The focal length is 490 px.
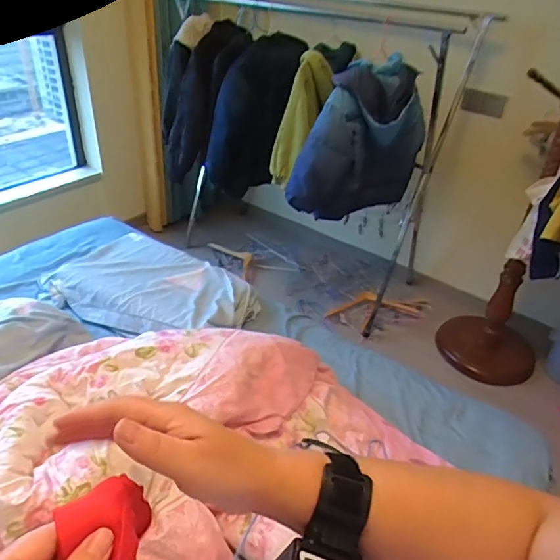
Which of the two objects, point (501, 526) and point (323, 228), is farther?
point (323, 228)

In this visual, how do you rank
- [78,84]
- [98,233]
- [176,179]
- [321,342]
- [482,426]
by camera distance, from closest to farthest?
[482,426] → [321,342] → [98,233] → [176,179] → [78,84]

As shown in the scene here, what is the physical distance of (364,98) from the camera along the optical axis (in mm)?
1592

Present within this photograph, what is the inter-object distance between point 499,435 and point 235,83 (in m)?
1.429

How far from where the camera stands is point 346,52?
1697 mm

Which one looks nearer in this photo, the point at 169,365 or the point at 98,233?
the point at 169,365

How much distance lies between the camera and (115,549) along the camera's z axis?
0.300 m

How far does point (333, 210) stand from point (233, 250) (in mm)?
976

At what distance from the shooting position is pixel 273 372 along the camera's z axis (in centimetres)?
111.2

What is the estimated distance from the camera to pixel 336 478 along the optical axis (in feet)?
1.118

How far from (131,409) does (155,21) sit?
92.00 inches

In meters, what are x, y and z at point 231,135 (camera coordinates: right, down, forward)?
(-0.192, -0.569, 1.944)

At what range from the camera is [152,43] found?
2.278m

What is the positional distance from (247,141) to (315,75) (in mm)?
490

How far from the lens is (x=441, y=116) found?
172.2 centimetres

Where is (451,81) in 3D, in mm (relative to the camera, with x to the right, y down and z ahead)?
(559, -649, 1616)

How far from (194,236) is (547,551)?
8.059 feet

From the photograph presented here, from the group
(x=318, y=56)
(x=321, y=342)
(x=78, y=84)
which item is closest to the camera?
(x=321, y=342)

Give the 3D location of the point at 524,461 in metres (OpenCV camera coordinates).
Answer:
(0.560, 0.417, 1.135)

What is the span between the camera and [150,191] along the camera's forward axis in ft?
8.929

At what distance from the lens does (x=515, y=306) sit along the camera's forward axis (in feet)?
7.160

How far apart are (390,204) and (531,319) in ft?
2.769

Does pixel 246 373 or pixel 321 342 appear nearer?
pixel 246 373
